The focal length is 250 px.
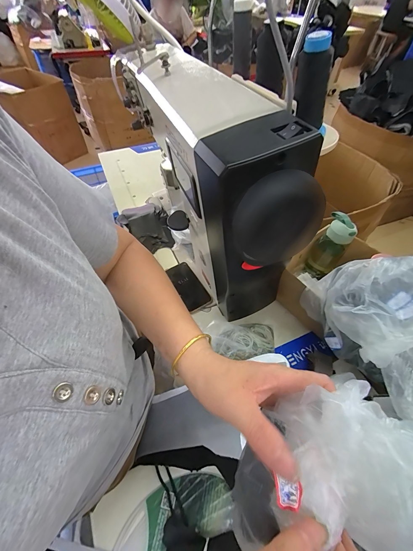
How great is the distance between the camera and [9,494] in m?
0.136

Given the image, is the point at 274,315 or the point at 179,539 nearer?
the point at 179,539

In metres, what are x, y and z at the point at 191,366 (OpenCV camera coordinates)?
(-0.014, 0.087, 0.235)

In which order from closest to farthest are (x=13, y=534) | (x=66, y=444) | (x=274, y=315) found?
(x=13, y=534)
(x=66, y=444)
(x=274, y=315)

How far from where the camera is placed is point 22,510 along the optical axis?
13.7 centimetres

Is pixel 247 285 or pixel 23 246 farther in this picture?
pixel 247 285

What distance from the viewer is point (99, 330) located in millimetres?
195

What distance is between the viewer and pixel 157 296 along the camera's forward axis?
0.995 ft

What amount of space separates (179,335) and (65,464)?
0.138m

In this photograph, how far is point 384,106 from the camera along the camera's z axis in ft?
5.379

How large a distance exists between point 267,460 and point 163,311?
176 mm

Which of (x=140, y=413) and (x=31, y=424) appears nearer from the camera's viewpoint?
(x=31, y=424)

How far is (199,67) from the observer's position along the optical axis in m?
0.452

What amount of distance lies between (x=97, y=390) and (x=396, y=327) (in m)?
0.440

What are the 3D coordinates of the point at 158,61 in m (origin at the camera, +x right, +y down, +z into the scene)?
(-0.079, -0.355, 0.409)

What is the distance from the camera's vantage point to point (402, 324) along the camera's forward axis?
15.77 inches

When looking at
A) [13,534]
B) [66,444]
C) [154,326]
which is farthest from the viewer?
[154,326]

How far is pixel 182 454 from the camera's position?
15.25 inches

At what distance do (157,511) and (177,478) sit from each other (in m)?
0.048

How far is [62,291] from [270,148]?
246 mm

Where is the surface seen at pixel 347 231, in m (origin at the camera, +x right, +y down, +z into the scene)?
(0.320, -0.100, 0.563)

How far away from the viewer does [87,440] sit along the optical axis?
0.179 metres

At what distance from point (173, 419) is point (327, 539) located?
12.58 inches
